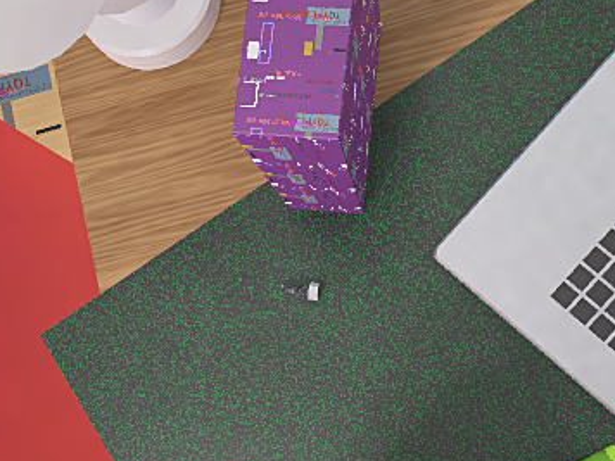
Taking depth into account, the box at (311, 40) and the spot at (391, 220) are 223 mm apart.
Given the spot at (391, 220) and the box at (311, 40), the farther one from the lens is the spot at (391, 220).
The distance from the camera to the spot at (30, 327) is 1092 mm.
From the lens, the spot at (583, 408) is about 588 mm away.
